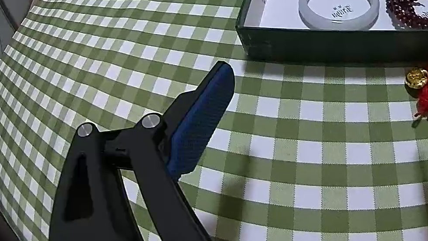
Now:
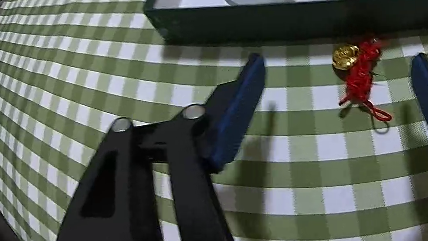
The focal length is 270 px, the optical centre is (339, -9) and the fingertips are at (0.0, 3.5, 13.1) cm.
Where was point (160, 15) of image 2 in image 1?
[252, 33]
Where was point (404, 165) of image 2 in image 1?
out of view
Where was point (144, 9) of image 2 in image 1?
[236, 26]
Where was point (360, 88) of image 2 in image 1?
out of view
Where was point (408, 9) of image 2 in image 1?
out of view
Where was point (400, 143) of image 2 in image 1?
out of view
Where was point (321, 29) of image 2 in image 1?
[394, 55]
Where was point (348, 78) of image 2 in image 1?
[420, 95]
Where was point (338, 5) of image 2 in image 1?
[408, 35]
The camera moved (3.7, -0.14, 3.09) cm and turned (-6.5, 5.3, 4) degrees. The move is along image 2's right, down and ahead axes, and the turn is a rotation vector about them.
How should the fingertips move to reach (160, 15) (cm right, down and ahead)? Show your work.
In image 1: (252, 33)
Lens distortion: too large to triangulate
Estimated depth ≈ 13.3 cm
Right of the camera ≈ -10.5 cm
Down from the camera ≈ 1.4 cm
Offset = (right, down, depth) - fingertips = (-10.5, 1.4, 13.3) - (0.0, 3.5, 13.1) = (-10.5, -2.1, 0.2) cm
Would the fingertips close on that exact spot? no
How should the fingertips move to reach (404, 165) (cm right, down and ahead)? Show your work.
In image 1: out of view, so can't triangulate
Estimated depth ≈ 11.3 cm
Right of the camera ≈ 3.3 cm
Down from the camera ≈ 8.9 cm
Offset = (right, down, depth) - fingertips = (3.3, 8.9, 11.3) - (0.0, 3.5, 13.1) = (3.3, 5.4, -1.8) cm
Would the fingertips close on that exact spot? no
